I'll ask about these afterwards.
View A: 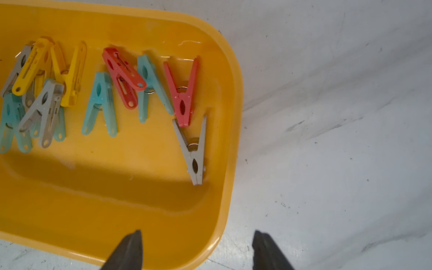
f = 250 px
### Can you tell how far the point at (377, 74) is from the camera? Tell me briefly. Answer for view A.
208 mm from the camera.

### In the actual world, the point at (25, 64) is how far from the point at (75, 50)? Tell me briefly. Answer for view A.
It's about 46 mm.

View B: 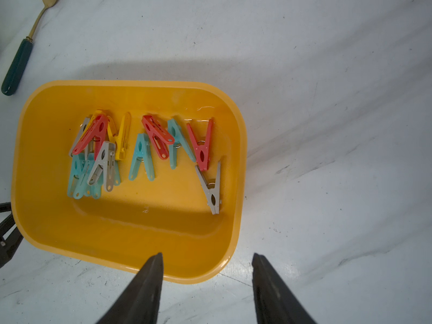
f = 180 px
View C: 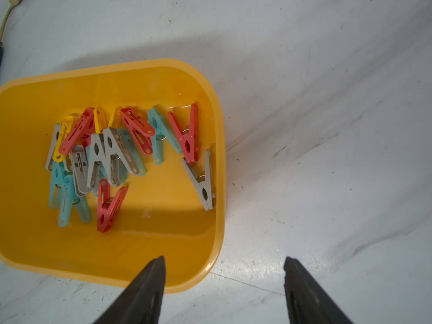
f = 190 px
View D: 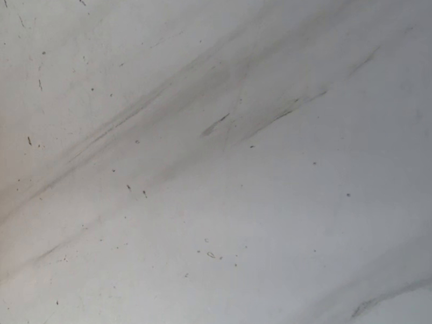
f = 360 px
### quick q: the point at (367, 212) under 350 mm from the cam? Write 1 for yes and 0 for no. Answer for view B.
1

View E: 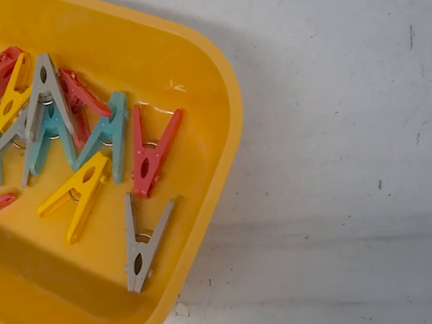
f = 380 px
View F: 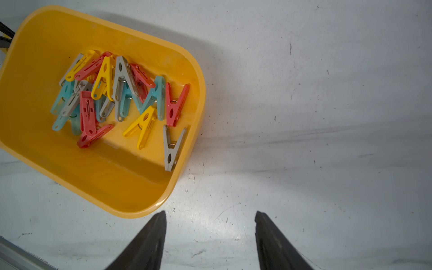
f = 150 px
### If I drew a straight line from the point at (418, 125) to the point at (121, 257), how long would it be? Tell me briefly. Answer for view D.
155 mm or so.

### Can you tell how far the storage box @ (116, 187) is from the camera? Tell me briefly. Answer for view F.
178 mm, roughly.

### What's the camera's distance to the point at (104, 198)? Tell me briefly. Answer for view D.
It's about 196 mm away.

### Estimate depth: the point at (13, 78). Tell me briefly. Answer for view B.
Its depth is about 261 mm.

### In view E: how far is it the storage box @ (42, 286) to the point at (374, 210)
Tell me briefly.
roughly 201 mm

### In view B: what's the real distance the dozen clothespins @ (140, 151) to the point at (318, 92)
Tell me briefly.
Estimated: 214 mm.

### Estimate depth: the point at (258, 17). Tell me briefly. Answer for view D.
I'd estimate 205 mm.

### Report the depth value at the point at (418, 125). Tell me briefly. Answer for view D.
About 207 mm from the camera.

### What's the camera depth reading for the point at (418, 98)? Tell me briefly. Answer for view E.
The camera is 259 mm from the point at (418, 98).

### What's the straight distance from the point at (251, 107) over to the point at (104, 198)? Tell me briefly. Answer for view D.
It's about 90 mm.

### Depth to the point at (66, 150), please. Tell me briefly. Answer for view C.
Its depth is about 216 mm.

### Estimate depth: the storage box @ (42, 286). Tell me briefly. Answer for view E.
The depth is 222 mm.

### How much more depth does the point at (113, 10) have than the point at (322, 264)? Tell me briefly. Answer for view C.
Roughly 62 mm.

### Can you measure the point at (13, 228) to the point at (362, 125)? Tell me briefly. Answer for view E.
About 225 mm apart.

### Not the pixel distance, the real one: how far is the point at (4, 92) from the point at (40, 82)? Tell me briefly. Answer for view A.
Somewhere around 44 mm.

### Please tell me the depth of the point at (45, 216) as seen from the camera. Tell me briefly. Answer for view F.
Looks like 232 mm.

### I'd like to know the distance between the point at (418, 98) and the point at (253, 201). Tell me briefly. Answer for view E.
Approximately 107 mm.

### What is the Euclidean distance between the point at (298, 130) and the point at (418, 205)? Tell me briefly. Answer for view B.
They're about 131 mm apart.

